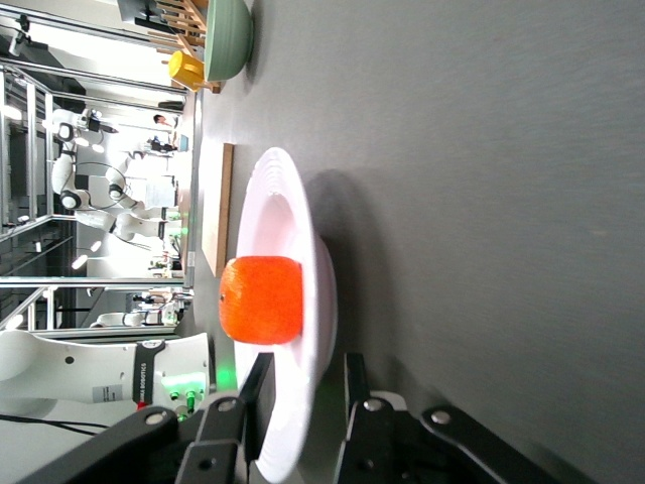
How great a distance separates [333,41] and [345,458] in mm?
259

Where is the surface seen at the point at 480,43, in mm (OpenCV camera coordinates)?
(55, -71, 138)

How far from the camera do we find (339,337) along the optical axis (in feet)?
0.77

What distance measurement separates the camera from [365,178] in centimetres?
21.3

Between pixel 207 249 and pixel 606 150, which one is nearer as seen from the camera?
pixel 606 150

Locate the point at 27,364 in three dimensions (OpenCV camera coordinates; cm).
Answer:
(-52.4, 21.3, 67.9)

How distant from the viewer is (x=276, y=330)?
10.45 inches

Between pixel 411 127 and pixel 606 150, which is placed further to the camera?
pixel 411 127

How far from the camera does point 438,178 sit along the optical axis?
0.16m

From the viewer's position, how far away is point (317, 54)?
293mm

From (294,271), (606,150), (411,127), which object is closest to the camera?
(606,150)

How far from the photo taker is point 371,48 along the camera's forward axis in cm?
21.4

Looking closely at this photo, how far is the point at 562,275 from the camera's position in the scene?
0.348 ft

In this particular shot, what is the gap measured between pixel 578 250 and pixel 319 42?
25.1 cm

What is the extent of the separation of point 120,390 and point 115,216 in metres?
2.09

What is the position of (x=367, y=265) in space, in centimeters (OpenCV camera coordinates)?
(2.2, 1.2, 20.7)

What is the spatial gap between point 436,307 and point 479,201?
1.77 inches

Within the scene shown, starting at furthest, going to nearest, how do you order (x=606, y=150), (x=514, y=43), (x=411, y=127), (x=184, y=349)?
(x=184, y=349)
(x=411, y=127)
(x=514, y=43)
(x=606, y=150)

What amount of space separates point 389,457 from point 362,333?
0.396 feet

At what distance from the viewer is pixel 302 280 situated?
0.27 m

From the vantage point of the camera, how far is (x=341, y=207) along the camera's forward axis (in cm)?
24.1

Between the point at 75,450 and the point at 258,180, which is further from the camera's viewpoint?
the point at 258,180

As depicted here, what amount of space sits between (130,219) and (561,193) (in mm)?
2758
